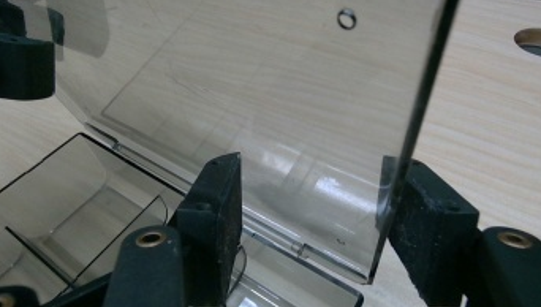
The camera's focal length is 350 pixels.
Question: Camera distance of the point at (489, 103)? Roughly is fine. Say it as you would aloud.
Answer: twenty-five centimetres

Question: I want to know how far the point at (293, 301) is from the camera. Roughly is fine. Say it as you would aloud.
Answer: seventeen centimetres

Question: Would you say the point at (489, 15) or the point at (29, 268) is farther from the camera?
Answer: the point at (489, 15)

